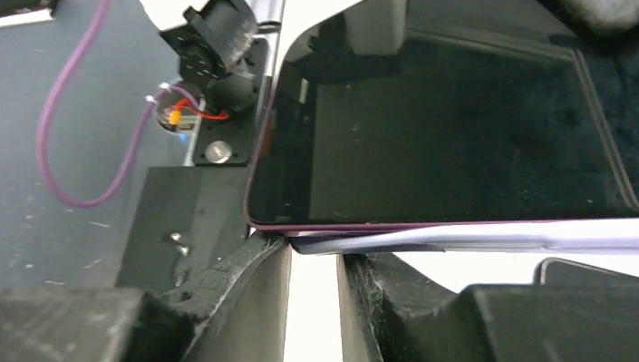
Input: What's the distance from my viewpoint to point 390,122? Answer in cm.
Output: 9.9
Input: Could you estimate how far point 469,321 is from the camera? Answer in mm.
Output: 33
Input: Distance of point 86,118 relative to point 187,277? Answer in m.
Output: 0.286
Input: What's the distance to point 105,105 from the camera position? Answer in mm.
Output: 534
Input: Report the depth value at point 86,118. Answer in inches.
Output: 20.8
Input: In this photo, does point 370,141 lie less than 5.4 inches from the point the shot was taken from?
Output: Yes
